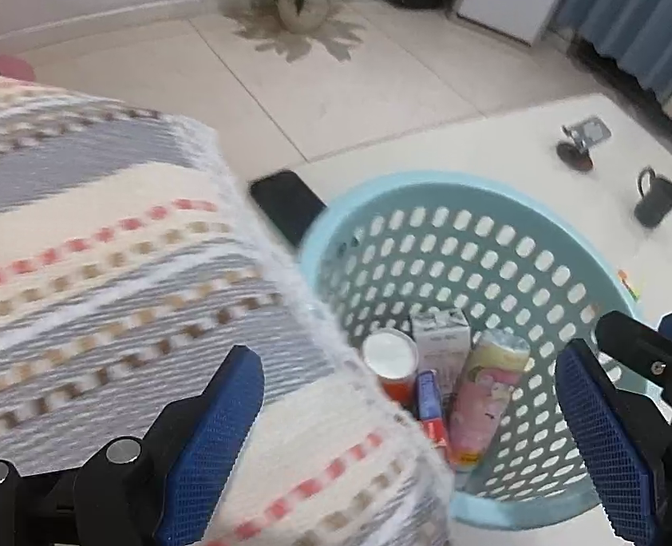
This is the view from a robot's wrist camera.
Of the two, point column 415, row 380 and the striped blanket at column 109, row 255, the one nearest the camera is the striped blanket at column 109, row 255.
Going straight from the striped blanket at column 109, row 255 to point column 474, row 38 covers 94 inches.
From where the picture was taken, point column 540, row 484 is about 13 inches away.
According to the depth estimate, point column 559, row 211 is 32 inches from the camera.
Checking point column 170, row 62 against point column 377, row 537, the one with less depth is point column 377, row 537.
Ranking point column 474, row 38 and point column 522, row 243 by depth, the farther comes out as point column 474, row 38.
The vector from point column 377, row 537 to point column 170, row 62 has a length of 64 inches.
